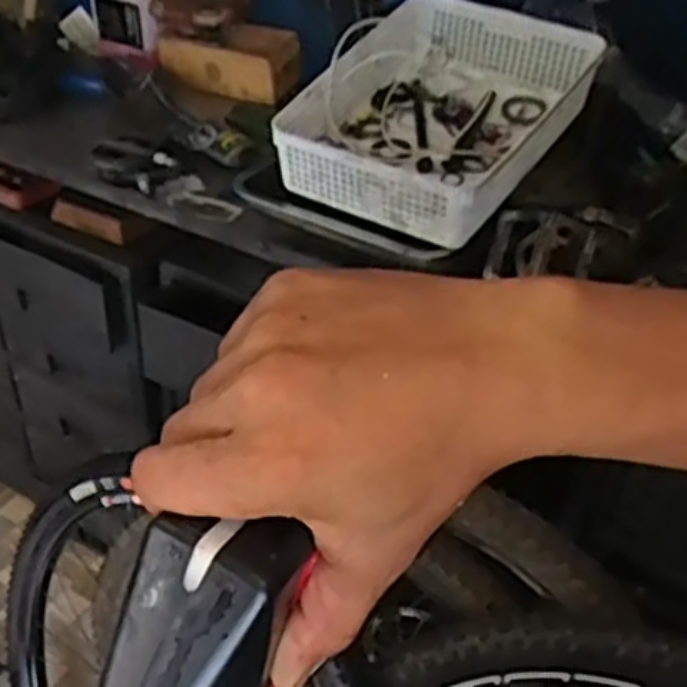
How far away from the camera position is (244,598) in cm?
28.8

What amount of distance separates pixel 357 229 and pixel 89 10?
82.2 cm

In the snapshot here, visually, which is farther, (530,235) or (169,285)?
(169,285)

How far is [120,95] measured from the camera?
1.48 meters

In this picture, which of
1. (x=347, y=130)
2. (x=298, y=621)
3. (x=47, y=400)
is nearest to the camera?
(x=298, y=621)

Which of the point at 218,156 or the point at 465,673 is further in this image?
the point at 218,156

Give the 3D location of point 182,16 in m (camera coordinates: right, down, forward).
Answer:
(-0.255, -0.510, 1.493)

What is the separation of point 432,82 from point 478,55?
0.06 metres

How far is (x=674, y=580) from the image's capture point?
3.543 feet

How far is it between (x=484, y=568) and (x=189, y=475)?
2.817 ft

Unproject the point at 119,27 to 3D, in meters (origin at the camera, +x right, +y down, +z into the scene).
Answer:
(-0.373, -0.521, 1.563)

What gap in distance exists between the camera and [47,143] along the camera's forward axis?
1.34 m

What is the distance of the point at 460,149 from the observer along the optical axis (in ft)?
3.69

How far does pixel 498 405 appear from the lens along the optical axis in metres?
0.30

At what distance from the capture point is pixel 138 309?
4.418ft

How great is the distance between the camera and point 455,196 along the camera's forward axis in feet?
3.21

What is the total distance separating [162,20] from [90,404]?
0.63m

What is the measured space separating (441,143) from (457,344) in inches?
34.19

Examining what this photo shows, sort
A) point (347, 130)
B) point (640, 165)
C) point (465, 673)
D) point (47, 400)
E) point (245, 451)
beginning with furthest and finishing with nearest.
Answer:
1. point (47, 400)
2. point (640, 165)
3. point (347, 130)
4. point (465, 673)
5. point (245, 451)

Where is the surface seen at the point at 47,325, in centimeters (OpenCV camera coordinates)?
(-47.7, -3.0, 147.1)

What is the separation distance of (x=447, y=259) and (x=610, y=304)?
0.74 m

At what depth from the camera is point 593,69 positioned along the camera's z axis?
1164 mm

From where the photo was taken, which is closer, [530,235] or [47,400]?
[530,235]
